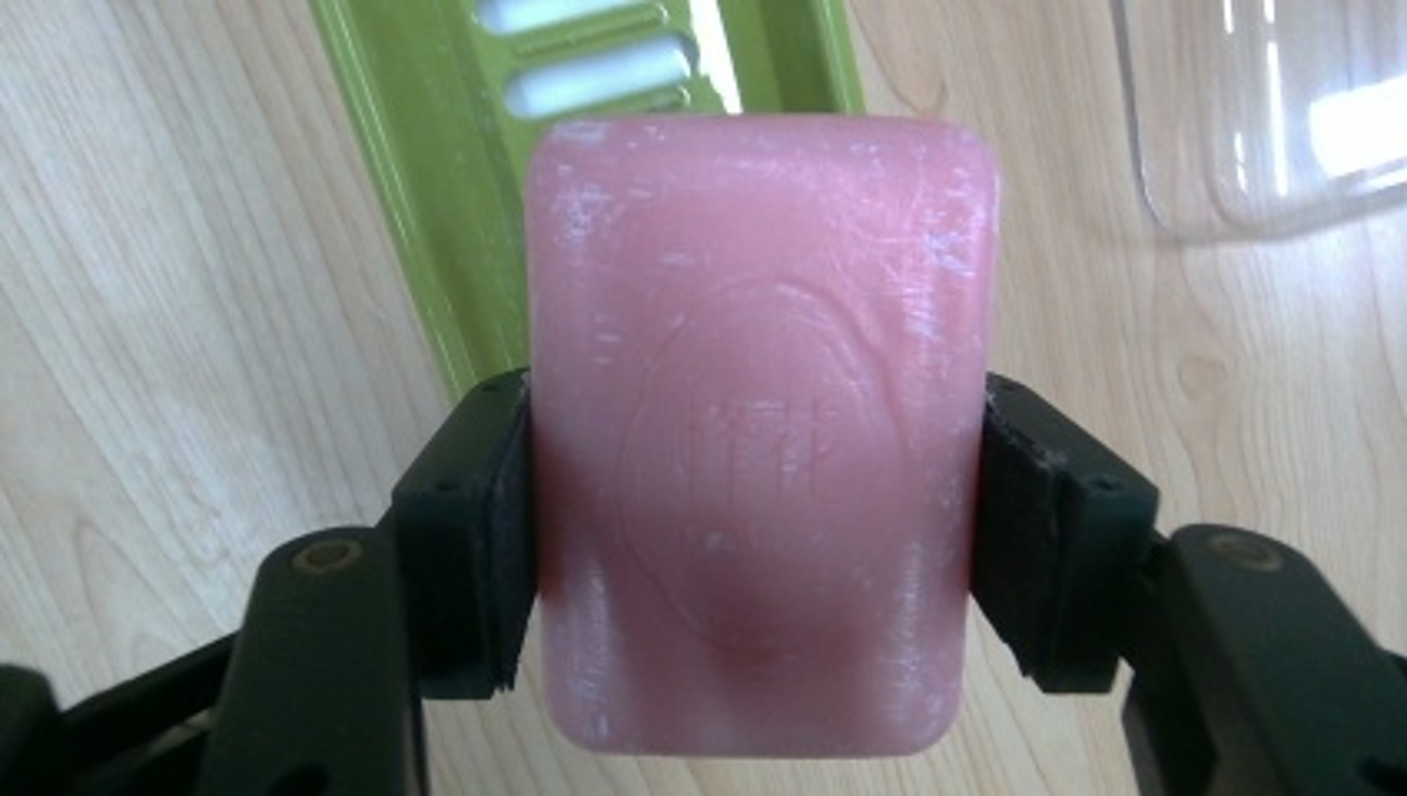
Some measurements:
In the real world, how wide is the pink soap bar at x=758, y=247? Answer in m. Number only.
0.050
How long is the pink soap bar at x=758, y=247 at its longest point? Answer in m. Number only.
0.072
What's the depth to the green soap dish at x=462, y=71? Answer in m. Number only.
0.149
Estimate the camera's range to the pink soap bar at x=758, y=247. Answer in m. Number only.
0.073
